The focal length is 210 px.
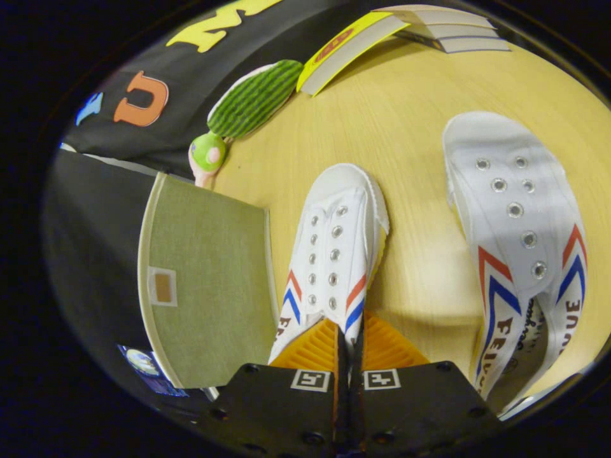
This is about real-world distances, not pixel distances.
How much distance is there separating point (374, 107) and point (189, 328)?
0.37 metres

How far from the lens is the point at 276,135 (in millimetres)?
393

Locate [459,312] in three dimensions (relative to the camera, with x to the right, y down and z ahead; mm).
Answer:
(118, 77, 119)

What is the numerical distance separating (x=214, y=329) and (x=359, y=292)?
16.9 centimetres

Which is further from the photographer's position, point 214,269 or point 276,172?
point 276,172

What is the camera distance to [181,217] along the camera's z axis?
20.5cm

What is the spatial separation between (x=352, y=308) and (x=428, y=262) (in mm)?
83

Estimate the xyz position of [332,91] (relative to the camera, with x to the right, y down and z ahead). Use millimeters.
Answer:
(32, -295, 307)

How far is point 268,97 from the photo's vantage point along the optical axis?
14.91 inches

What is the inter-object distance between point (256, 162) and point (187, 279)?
318 millimetres

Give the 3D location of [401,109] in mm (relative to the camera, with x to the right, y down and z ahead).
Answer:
(107, -173, 196)

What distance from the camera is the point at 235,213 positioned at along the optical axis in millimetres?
267

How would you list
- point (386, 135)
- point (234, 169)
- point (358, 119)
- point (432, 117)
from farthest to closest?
point (234, 169)
point (358, 119)
point (386, 135)
point (432, 117)

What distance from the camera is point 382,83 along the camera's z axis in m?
0.23

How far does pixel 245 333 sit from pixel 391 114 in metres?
0.35

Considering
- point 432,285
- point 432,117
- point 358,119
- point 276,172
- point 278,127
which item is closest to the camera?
point 432,285

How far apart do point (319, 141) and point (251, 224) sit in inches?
6.64

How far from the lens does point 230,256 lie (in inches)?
9.47

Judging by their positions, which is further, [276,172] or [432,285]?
[276,172]

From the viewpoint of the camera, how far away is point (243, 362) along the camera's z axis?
187 mm

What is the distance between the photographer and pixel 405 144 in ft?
0.61

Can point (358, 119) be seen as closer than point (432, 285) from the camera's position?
No

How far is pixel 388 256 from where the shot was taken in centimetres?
17.7
